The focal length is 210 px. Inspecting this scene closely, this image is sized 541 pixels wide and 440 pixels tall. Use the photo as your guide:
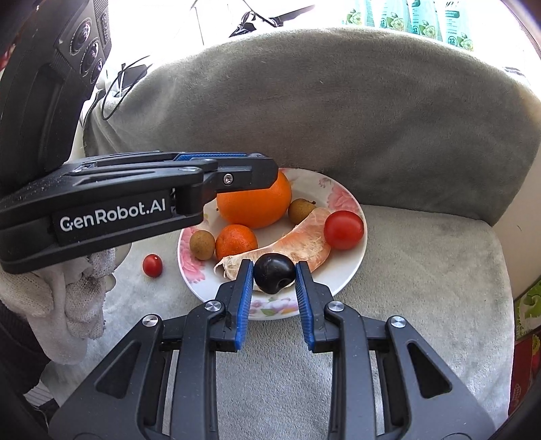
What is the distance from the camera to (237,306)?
7.9 centimetres

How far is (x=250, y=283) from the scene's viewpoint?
0.105 m

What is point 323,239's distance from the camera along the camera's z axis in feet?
0.559

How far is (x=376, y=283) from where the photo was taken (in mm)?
160

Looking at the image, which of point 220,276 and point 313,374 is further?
point 220,276

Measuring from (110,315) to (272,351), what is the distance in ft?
0.623

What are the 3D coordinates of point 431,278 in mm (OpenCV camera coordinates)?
(151, 61, 146)

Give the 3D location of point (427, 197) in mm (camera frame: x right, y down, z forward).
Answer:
(179, -18, 190)

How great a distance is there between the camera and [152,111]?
0.214m

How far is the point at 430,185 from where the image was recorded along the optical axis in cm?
17.7

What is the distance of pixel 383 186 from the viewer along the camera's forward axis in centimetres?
20.6

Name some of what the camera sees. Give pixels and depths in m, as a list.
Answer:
- red tomato [344, 228]: 0.153 m
- small cherry tomato [151, 265]: 0.193 m
- floral plate [341, 281]: 0.138 m
- small mandarin [236, 240]: 0.175 m
- pomelo segment [298, 244]: 0.167 m

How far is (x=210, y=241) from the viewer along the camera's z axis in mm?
179

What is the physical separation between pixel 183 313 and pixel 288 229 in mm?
136

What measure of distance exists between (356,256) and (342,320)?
0.092 meters

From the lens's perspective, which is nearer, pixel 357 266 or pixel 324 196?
pixel 357 266

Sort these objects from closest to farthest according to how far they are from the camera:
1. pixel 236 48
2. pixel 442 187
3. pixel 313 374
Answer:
pixel 313 374, pixel 236 48, pixel 442 187

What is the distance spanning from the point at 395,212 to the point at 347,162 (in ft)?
0.270
